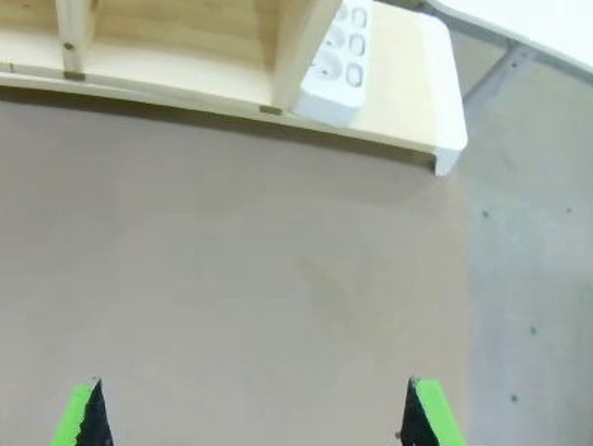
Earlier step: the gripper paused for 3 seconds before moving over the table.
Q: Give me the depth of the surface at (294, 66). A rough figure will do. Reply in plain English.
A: About 454 millimeters from the camera.
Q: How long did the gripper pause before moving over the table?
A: The gripper paused for 3 seconds.
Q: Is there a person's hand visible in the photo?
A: No, there isn't.
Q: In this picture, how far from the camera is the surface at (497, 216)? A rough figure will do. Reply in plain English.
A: The surface at (497, 216) sits about 1804 millimeters away.
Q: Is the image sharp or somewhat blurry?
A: Somewhat blurry
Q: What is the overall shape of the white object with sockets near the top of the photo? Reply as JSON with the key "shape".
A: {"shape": "rectangular"}
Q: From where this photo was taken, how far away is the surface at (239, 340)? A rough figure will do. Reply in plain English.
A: Roughly 484 millimeters.
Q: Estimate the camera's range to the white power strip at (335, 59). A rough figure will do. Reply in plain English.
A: Depth: 519 millimeters.
